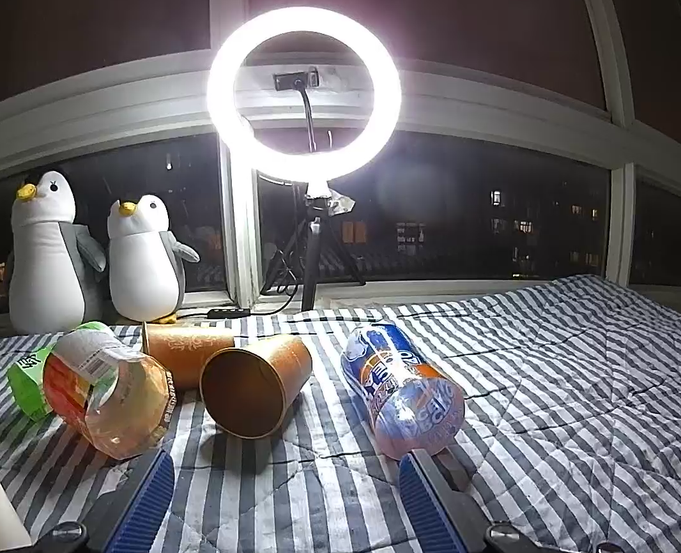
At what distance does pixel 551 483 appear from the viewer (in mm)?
214

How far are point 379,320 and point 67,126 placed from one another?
2.000 ft

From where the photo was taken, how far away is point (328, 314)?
55.1 cm

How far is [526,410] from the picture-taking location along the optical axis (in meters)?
0.31

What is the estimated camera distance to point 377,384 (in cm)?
26.3

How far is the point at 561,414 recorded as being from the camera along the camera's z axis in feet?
0.97

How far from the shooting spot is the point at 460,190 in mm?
746

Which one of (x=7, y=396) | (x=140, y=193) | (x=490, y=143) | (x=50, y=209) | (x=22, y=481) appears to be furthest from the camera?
(x=490, y=143)

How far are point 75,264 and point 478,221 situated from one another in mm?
740

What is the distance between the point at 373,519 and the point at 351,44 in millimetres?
528

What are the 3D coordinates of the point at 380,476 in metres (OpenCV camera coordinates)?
(0.029, 0.128, 0.231)

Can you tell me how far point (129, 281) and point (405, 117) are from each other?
1.738 ft

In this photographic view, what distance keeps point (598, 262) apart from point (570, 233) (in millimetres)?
138

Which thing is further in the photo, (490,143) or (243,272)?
(490,143)

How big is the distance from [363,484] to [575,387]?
0.846 feet

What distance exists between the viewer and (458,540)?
69mm

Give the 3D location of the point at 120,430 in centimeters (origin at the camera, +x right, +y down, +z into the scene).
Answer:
(-15.3, 10.4, 22.9)

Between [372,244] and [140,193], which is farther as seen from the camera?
[372,244]

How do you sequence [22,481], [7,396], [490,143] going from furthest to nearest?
1. [490,143]
2. [7,396]
3. [22,481]

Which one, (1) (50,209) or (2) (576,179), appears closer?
(1) (50,209)

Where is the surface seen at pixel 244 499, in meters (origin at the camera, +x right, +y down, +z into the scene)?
(-0.057, 0.135, 0.208)

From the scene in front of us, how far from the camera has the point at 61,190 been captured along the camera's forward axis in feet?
1.66

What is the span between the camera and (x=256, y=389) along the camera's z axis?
30.7 cm
